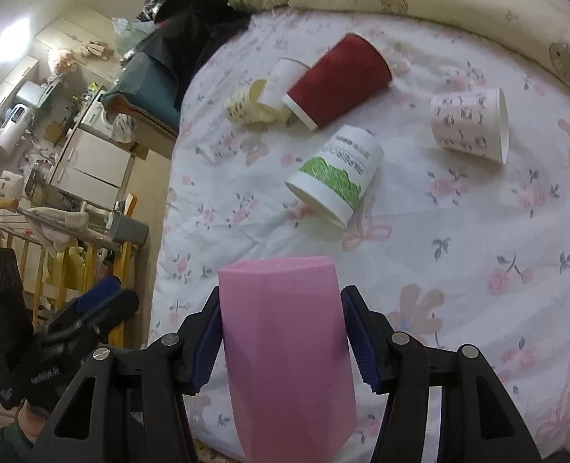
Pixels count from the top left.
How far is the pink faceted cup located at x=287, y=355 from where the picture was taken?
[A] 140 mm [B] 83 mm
B
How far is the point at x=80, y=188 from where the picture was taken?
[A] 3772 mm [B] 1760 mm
B
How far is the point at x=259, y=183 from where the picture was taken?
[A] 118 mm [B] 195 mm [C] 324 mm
C
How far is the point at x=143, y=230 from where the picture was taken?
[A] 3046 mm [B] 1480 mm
B
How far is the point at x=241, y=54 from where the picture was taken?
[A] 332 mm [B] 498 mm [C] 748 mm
B
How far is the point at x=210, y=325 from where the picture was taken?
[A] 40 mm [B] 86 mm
B
